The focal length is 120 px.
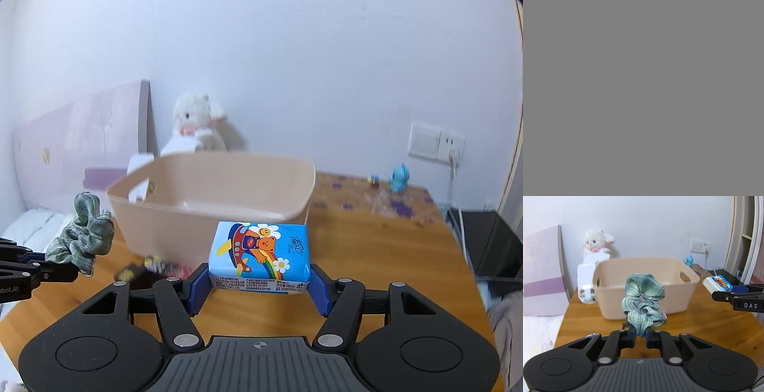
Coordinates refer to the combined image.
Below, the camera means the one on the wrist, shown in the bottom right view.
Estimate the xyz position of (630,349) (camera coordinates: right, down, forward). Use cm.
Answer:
(-3.0, 13.1, 26.4)

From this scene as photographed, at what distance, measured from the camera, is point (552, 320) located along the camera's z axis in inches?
23.73

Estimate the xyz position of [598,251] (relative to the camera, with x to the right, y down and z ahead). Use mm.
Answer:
(-210, -202, 515)

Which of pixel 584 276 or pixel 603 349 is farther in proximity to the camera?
pixel 584 276

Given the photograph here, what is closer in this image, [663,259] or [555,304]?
[663,259]

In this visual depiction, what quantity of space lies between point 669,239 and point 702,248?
0.268 metres

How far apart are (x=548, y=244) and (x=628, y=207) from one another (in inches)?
18.94

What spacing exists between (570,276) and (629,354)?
647 mm

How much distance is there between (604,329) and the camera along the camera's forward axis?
308mm

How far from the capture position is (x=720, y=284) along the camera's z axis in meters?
0.212

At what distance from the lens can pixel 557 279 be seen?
0.542 metres

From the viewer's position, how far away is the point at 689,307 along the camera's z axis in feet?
1.312

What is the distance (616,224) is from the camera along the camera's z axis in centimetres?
56.2

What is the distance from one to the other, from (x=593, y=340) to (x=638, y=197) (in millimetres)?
690

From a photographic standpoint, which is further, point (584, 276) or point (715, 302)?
point (715, 302)

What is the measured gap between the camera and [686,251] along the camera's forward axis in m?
0.732

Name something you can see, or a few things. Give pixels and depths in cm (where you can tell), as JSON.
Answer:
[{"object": "white stand", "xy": [586, 285], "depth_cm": 36.4}, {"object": "pink board", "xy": [535, 269]}, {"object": "beige plastic bin", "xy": [672, 294], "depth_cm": 30.0}, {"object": "round wooden table", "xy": [712, 325], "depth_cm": 32.9}, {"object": "tissue pack", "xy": [717, 284], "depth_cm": 21.2}, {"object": "white plush lamb", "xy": [597, 244], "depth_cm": 50.3}]

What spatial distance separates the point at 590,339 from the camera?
8.6 cm
